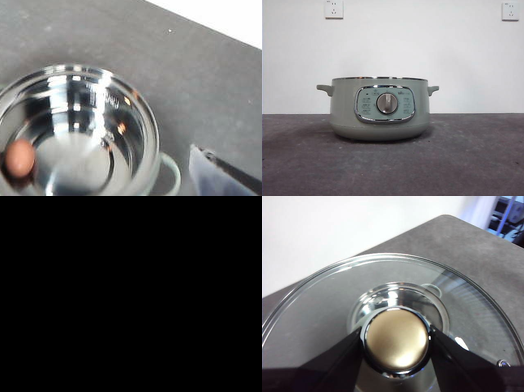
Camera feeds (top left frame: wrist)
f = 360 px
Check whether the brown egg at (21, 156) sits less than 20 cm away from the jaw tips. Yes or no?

No

